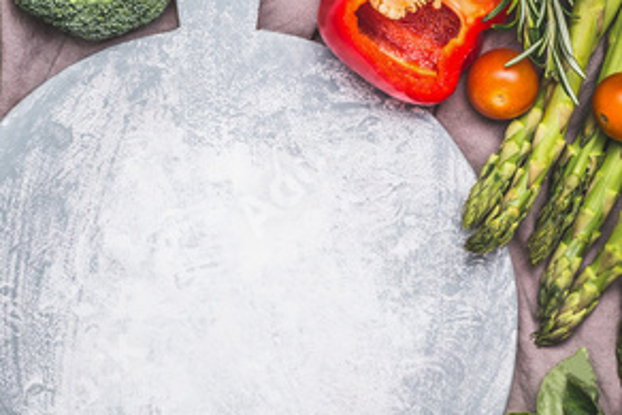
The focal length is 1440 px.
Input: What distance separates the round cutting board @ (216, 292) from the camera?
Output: The round cutting board @ (216, 292) has a depth from the camera of 61.2 cm.
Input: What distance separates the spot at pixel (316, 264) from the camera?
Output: The spot at pixel (316, 264) has a depth from the camera of 61.3 cm.
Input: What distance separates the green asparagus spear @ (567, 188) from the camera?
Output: The green asparagus spear @ (567, 188) has a depth from the camera of 61.0 cm.
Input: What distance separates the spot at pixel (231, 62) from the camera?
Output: The spot at pixel (231, 62) has a depth from the camera of 62.1 cm.
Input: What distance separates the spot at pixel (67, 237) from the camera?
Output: The spot at pixel (67, 237) has a depth from the camera of 61.6 cm.
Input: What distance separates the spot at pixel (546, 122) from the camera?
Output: The spot at pixel (546, 122) has a depth from the camera of 61.0 cm.
